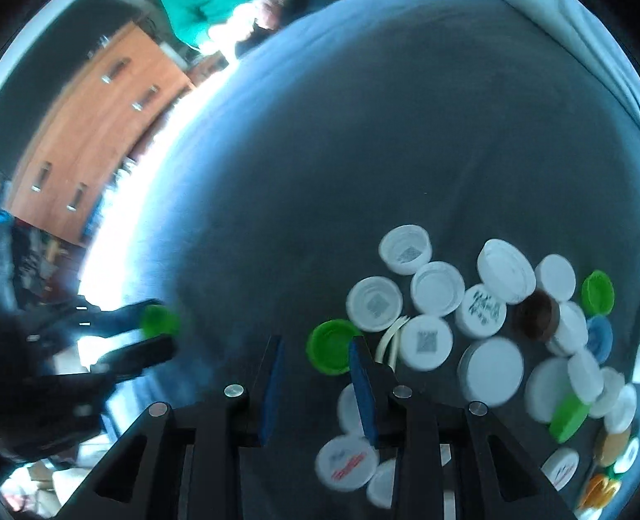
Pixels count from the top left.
What's farther from the viewpoint: pixel (126, 279) or pixel (498, 188)?

Between pixel (126, 279) and pixel (498, 188), the object deeper in the scene is pixel (126, 279).

Which has more distance from the camera: pixel (311, 262) or pixel (280, 164)?

As for pixel (280, 164) and pixel (311, 262), the farther away is pixel (280, 164).

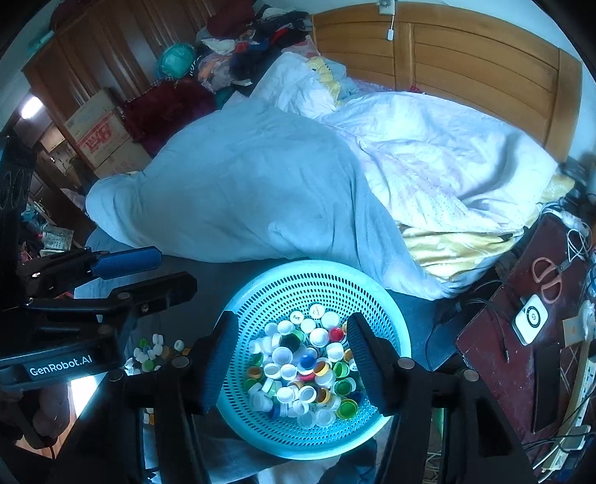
What's farther from the viewpoint: pixel (396, 341) or pixel (386, 207)?

Between pixel (396, 341) and pixel (386, 207), the object deeper in the scene is pixel (386, 207).

Which has more distance from the camera: pixel (181, 79) or pixel (378, 158)?

As for pixel (378, 158) and pixel (181, 79), the farther away is pixel (181, 79).

